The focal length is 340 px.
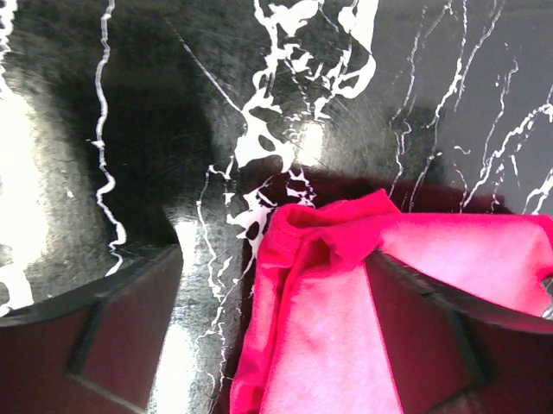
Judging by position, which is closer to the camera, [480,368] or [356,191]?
[480,368]

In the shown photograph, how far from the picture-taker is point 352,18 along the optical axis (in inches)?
5.31

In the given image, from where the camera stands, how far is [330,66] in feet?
0.461

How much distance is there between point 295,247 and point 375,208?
0.051 metres

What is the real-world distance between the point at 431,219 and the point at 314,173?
0.191 feet

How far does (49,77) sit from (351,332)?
0.160 meters

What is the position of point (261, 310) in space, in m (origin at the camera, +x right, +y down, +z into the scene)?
(-0.008, 0.049, 0.165)

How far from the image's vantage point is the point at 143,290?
0.106 meters

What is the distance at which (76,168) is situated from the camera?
122mm

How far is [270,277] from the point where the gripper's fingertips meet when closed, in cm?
1.3

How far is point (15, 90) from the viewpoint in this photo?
0.347 feet

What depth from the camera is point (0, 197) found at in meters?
0.117

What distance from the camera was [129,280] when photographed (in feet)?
0.323

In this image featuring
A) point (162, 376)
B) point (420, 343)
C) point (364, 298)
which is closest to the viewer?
point (420, 343)

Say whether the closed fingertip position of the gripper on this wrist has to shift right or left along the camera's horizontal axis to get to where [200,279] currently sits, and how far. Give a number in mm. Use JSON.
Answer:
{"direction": "left", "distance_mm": 36}

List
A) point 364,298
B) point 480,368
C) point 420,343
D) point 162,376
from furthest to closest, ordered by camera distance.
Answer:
point 162,376 > point 364,298 > point 420,343 > point 480,368

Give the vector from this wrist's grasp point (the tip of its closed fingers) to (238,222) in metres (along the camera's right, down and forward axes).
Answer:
(-0.017, -0.014, 0.008)

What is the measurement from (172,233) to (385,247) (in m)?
0.092

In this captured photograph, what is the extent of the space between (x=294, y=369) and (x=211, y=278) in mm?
60

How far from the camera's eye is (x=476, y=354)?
0.069 metres

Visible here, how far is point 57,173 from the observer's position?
12.1 centimetres

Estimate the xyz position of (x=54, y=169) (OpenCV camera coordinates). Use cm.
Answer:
(-8.0, -1.5, 12.0)

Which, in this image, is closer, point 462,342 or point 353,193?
point 462,342

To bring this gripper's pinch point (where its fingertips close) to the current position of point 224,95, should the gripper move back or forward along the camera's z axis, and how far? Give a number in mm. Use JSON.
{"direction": "back", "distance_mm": 19}

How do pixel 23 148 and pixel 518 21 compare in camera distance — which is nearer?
pixel 23 148

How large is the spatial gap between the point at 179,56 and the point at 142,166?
0.141 ft

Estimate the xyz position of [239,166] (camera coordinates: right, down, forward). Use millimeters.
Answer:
(-16, -19, 145)
